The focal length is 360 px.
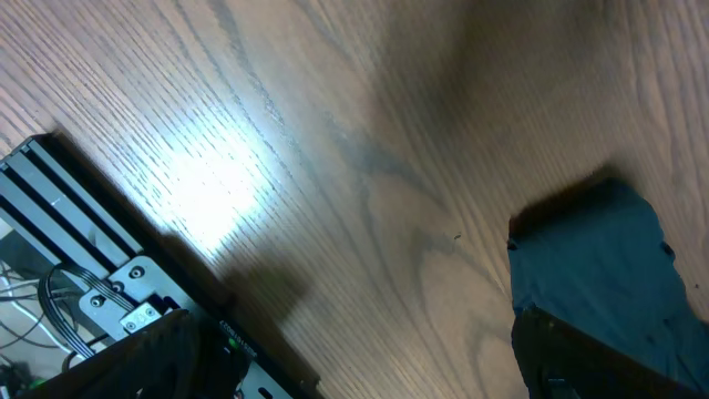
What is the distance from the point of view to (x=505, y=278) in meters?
0.330

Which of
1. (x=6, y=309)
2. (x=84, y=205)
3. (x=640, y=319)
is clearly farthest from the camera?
(x=640, y=319)

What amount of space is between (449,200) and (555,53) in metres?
0.141

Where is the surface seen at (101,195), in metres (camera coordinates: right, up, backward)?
(-0.190, 0.003, -0.265)

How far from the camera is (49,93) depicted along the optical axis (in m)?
0.253

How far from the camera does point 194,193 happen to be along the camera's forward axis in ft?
0.926

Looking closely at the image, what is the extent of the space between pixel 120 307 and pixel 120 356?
0.751 feet

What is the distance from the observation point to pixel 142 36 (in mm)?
249

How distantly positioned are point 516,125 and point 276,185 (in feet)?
0.658

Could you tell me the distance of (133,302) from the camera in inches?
10.56

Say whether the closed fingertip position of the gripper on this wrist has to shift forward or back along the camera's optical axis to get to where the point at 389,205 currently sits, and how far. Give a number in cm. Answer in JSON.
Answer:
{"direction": "forward", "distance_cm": 20.5}

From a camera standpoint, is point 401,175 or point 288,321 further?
point 288,321

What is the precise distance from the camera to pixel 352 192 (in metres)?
0.294

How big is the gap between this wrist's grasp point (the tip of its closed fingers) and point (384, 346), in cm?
26.5

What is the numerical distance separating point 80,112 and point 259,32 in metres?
0.143

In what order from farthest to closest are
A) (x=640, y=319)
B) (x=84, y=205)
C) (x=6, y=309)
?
(x=640, y=319) > (x=6, y=309) > (x=84, y=205)

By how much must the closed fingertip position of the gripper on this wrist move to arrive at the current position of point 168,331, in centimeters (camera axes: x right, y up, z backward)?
(-4.2, 0.4, 1.4)

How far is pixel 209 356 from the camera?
0.277 m

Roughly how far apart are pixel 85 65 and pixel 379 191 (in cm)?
23.1

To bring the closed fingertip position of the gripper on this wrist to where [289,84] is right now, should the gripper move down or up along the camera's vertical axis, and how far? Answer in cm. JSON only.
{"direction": "up", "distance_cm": 11.9}

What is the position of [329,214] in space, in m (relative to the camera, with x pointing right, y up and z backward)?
(-0.023, -0.012, -0.297)

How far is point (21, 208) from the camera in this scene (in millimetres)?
253

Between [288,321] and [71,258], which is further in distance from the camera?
[288,321]

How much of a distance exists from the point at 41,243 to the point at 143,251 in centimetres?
7.2

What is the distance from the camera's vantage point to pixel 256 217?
292 mm

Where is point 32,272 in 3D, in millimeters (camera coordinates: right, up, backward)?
(-248, -55, -272)
